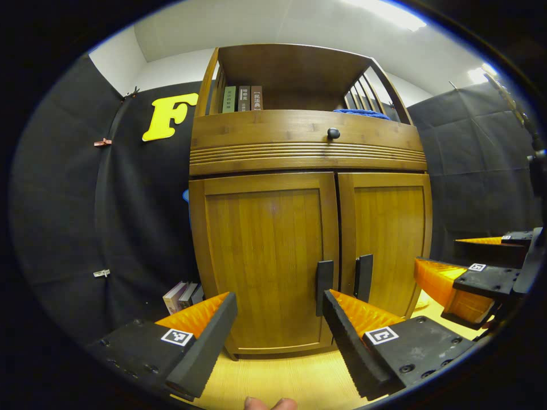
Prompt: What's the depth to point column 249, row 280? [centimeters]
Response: 34.5 centimeters

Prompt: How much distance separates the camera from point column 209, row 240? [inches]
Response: 13.2 inches

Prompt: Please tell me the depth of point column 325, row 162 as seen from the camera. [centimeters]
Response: 35.0 centimeters

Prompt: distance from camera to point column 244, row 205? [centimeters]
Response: 34.7 centimeters

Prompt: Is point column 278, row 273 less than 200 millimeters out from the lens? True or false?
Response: false

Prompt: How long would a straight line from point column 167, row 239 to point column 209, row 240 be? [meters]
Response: 0.536 meters

